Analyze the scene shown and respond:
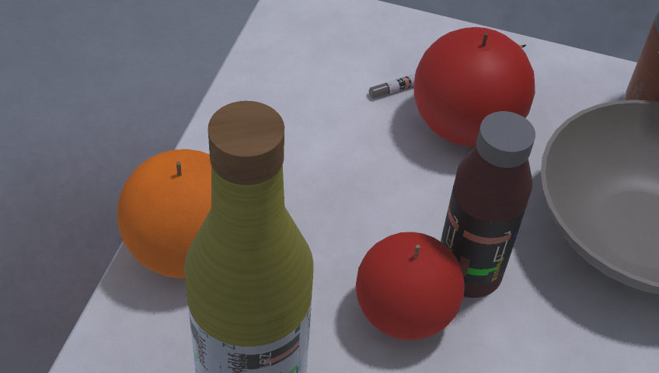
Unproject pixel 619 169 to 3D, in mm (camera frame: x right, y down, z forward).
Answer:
(202, -12, 678)

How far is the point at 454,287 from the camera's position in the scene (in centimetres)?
56.0

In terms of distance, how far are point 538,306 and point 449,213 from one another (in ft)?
0.297

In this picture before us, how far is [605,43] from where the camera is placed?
3.398ft

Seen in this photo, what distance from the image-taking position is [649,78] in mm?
677

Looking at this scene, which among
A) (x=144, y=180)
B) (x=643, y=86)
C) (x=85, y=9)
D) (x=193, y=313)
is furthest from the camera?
(x=85, y=9)

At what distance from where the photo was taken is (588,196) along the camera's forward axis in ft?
2.184

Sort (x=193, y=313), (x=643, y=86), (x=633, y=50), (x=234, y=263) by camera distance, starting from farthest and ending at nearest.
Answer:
1. (x=633, y=50)
2. (x=643, y=86)
3. (x=193, y=313)
4. (x=234, y=263)

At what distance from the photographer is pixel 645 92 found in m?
0.685

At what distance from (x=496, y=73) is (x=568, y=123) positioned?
60 mm

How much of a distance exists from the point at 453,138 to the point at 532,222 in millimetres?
78

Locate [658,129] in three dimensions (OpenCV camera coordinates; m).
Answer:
(0.228, -0.039, 0.675)

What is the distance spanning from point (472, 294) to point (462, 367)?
0.051 m

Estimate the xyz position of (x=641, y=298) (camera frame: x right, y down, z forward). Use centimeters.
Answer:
(19.8, 7.1, 62.0)

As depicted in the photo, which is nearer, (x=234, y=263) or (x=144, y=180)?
(x=234, y=263)

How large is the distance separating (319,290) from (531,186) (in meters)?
0.149

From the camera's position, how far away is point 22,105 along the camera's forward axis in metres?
1.626

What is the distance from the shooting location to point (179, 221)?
0.560 m

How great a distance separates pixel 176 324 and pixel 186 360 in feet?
0.086

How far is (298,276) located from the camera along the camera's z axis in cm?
43.9

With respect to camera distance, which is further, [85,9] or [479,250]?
[85,9]

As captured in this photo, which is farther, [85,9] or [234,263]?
[85,9]

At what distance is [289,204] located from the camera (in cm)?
65.5
